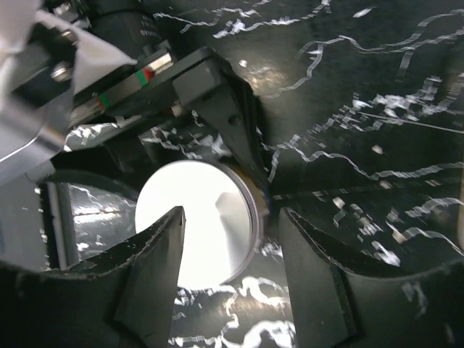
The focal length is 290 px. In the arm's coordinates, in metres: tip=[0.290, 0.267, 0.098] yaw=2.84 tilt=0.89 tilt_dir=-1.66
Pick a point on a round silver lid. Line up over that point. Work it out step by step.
Round silver lid: at (220, 239)
Where the gripper would land: (240, 209)
Gap right in the image ≈ -0.013 m
Gap up in the image ≈ -0.020 m
Image right, in the arm's axes = (cos(yaw), sin(yaw)) = (cos(2.84), sin(2.84)) = (-0.955, 0.297)
Image up, in the arm's axes = (-sin(yaw), cos(yaw)) = (-0.297, -0.955)
Move = gap right × image right + gap up × image up = -0.013 × (-0.955, 0.297) + (-0.020) × (-0.297, -0.955) = (0.018, 0.015) m
Goal = tip + move = (0.290, 0.267) + (0.018, 0.015) = (0.308, 0.282) m
Distance to move = √(0.018² + 0.015²) = 0.023 m
Lined up before the move (within 0.02 m)? 0.023 ≥ 0.02, so no
